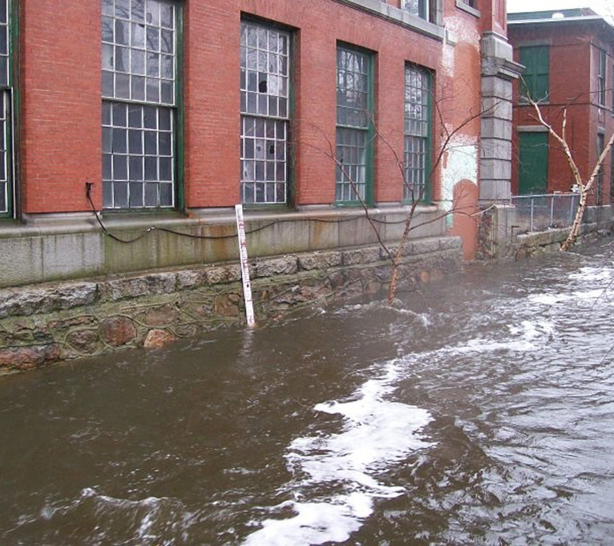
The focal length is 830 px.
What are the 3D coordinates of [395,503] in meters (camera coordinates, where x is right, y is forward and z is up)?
(0.63, 5.90, -1.64)

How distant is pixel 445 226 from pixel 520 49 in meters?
16.7

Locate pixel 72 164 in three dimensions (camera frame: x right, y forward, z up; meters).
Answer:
(-2.81, 9.93, 1.30)

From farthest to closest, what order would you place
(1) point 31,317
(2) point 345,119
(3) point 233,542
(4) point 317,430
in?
(2) point 345,119 > (1) point 31,317 > (4) point 317,430 > (3) point 233,542

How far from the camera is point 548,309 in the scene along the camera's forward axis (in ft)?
46.5

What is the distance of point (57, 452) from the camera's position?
6871mm

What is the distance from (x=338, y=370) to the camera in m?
9.77

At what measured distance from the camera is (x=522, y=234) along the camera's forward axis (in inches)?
906

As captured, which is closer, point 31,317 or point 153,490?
point 153,490

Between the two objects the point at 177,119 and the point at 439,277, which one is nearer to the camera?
the point at 177,119

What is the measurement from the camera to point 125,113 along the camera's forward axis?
10969 millimetres

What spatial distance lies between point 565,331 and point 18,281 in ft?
25.3

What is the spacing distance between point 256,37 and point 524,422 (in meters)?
7.95

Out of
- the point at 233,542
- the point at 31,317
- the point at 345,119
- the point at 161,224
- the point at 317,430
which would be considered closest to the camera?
the point at 233,542

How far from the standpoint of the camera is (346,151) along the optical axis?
51.2 ft

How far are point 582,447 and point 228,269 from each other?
6.23 meters

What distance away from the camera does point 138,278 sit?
10570 mm

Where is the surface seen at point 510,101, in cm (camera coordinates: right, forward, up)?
(506, 2061, 426)

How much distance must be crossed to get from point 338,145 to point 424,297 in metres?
3.21

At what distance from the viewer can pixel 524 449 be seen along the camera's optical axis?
7016 mm

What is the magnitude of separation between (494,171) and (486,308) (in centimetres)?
692

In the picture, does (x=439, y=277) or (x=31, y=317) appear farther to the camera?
(x=439, y=277)

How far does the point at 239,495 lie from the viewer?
602 centimetres
